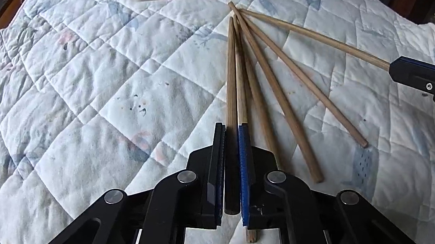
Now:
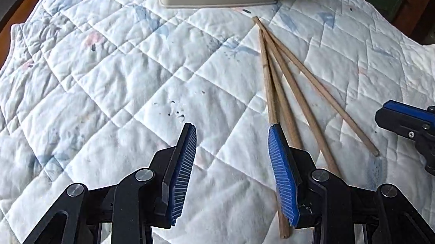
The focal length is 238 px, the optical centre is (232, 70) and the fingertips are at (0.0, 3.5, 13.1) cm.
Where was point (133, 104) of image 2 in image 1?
[98, 100]
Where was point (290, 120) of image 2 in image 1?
[262, 109]
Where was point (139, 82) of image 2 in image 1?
[105, 77]
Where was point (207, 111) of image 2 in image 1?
[170, 104]
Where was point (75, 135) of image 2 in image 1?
[44, 134]
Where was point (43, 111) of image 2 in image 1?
[18, 112]
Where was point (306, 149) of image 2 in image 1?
[278, 143]
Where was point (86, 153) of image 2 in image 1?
[51, 151]
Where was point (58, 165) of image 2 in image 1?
[28, 163]
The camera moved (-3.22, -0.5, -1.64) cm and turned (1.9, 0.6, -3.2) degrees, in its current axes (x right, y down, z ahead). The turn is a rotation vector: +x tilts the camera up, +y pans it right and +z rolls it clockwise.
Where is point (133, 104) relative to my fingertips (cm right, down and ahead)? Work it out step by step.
In image 1: (98, 100)
Lens distortion: too large to triangulate
Depth by eye ≈ 19.5 cm
Right of the camera ≈ -8.8 cm
Down from the camera ≈ 3.0 cm
Offset = (right, down, depth) − fingertips = (-8.8, 3.0, 19.5) − (0.0, 3.5, 13.1) = (-8.8, -0.5, 6.4) cm
Would the fingertips close on that exact spot? no
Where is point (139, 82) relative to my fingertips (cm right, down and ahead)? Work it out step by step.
In image 1: (105, 77)
Lens distortion: too large to triangulate
Depth by eye ≈ 21.4 cm
Right of the camera ≈ -8.8 cm
Down from the camera ≈ 1.1 cm
Offset = (right, down, depth) − fingertips = (-8.8, 1.1, 21.4) − (0.0, 3.5, 13.1) = (-8.8, -2.4, 8.3) cm
Would the fingertips close on that exact spot? no
